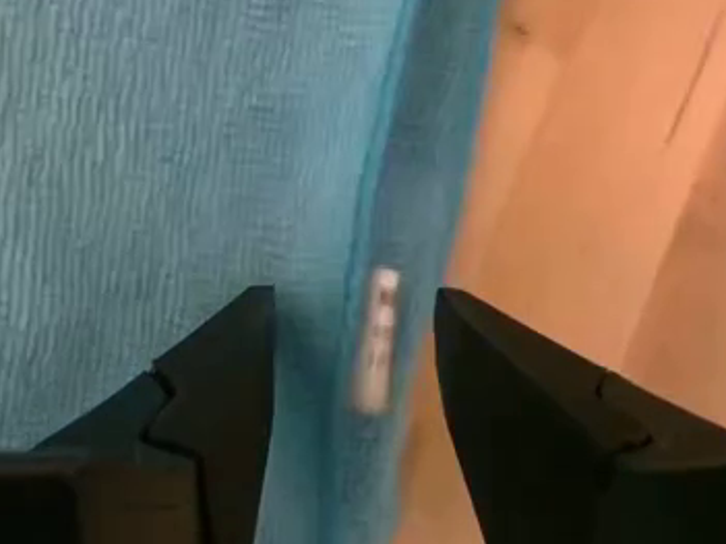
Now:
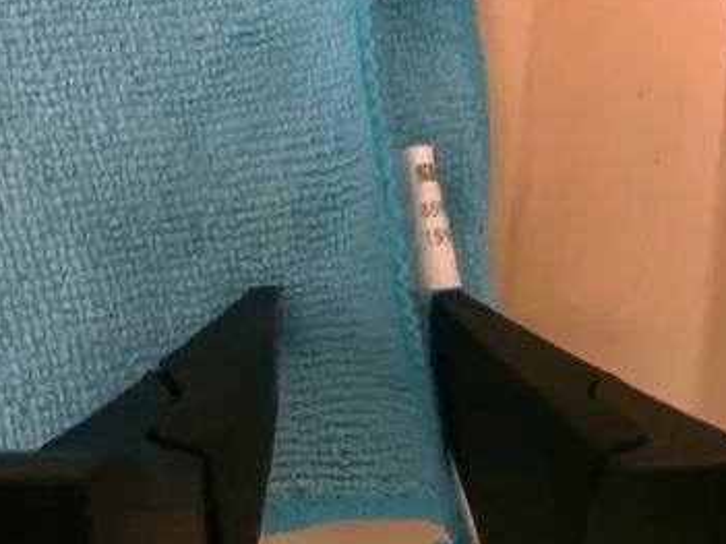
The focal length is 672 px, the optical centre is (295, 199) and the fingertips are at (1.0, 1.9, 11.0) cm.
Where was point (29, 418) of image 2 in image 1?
out of view
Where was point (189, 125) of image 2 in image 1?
[182, 175]
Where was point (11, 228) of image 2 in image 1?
out of view
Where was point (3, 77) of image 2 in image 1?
[20, 70]
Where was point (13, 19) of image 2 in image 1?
[50, 18]
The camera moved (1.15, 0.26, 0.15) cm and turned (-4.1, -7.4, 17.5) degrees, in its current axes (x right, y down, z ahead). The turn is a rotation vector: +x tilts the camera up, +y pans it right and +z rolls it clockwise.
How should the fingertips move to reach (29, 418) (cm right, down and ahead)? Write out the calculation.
Match in image 1: out of view, so can't triangulate
Depth ~ 10.3 cm
Right of the camera = (x - centre x) * depth / focal length = (29 - 295) * 10.3 / 672 = -4.1 cm
Down from the camera = (y - centre y) * depth / focal length = (418 - 199) * 10.3 / 672 = 3.4 cm
Offset = (right, down, depth) - fingertips = (-4.1, 3.4, 10.3) - (1.0, 1.9, 11.0) = (-5.1, 1.5, -0.7) cm
Is that point where the fingertips would close? no
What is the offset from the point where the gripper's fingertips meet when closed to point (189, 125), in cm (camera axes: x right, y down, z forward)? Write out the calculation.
Match in image 1: (182, 175)
Lens distortion: small
Corrected for the turn = (182, 175) rotated by (4.1, 7.4, -17.5) degrees = (259, 150)
Disparity in x = 259 - 189 = 70 px
Pixels from centre = 259 - 295 = -36 px
Depth = (focal length * move right - pixels from centre * move ahead) / disparity = (672 * 1.15 - (-36) * 0.15) / 70 = (772.8 - (-5.4)) / 70 = 778.2 / 70 = 11.1 cm
Right of the camera = (x - centre x) * depth / focal length = (189 - 295) * 11.1 / 672 = -1.8 cm
Down from the camera = (y - centre y) * depth / focal length = (125 - 199) * 11.1 / 672 = -1.2 cm
Offset = (right, down, depth) - fingertips = (-1.8, -1.2, 11.1) - (1.0, 1.9, 11.0) = (-2.8, -3.1, 0.1) cm
Is that point where the fingertips would close? no
